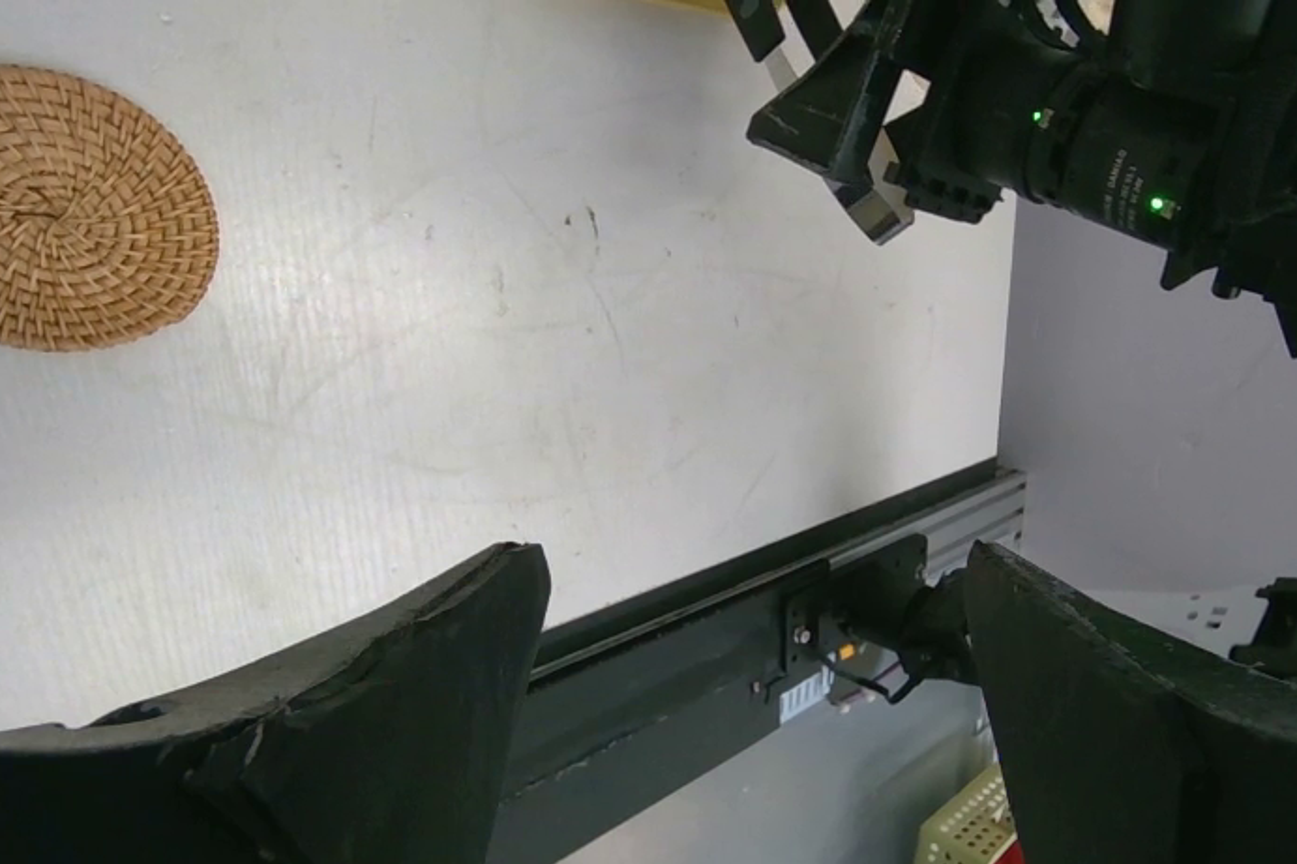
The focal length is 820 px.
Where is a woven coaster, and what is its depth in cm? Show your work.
Position in the image: (83, 201)
Opposite edges: (86, 81), (86, 347)
Size in the image = 347 - 81 = 266 px
Actual size ≈ 9.5 cm
Depth = focal length * actual size / size in the image = 820 * 9.5 / 266 = 29.3 cm
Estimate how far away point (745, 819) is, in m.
0.658
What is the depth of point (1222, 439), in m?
0.761
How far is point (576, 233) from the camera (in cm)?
44.5
